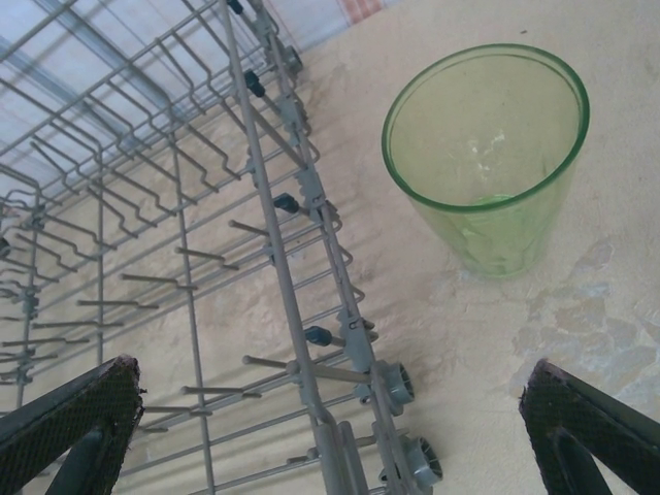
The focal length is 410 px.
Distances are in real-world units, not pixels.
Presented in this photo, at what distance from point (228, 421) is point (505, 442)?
208mm

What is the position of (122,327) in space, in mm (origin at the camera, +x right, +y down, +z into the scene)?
(-213, 85, 418)

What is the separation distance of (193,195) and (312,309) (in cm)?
20.6

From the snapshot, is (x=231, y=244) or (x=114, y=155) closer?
(x=231, y=244)

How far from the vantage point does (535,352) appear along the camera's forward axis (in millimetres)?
254

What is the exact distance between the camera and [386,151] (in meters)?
0.19

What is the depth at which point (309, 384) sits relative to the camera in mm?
145

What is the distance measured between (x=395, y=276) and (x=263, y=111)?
0.793 feet

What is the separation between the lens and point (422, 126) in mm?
206

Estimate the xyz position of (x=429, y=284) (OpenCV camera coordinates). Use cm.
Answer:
(7.5, 2.9, 29.9)

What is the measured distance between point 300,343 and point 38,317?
0.48m

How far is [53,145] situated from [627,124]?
0.63 meters

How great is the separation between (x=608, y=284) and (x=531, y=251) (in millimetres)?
66

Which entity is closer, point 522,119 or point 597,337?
point 522,119

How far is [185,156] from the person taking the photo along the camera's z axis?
1.507 feet

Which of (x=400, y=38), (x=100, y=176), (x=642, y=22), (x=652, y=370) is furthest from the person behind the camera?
(x=100, y=176)

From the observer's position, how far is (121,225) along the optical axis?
0.47 meters

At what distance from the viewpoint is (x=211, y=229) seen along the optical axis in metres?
0.41

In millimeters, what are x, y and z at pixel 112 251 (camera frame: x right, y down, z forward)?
(-249, 7, 469)

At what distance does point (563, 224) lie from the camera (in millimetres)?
274

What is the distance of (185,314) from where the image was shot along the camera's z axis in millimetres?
389

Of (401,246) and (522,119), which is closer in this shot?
(522,119)

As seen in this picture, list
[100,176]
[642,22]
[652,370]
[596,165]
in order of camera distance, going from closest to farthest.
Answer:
[652,370] < [596,165] < [642,22] < [100,176]
